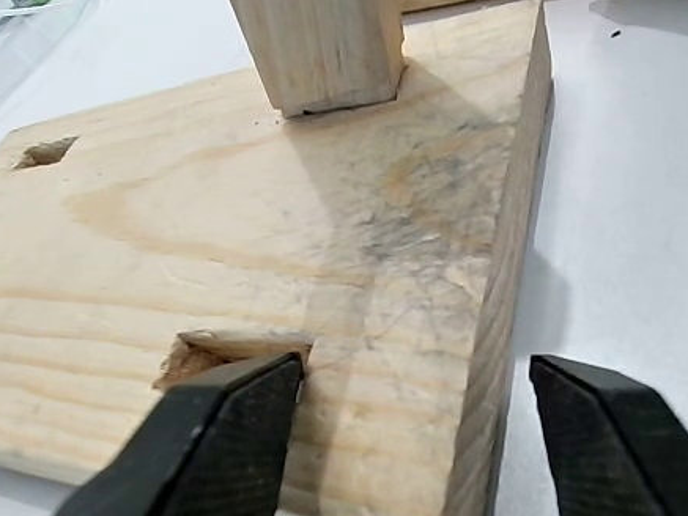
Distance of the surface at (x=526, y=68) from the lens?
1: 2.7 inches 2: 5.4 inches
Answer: 2: 5.4 inches
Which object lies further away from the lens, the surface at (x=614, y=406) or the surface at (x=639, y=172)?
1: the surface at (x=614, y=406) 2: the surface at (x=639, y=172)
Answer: 2: the surface at (x=639, y=172)
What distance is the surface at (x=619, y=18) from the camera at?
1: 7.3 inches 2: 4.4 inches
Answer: 1: 7.3 inches
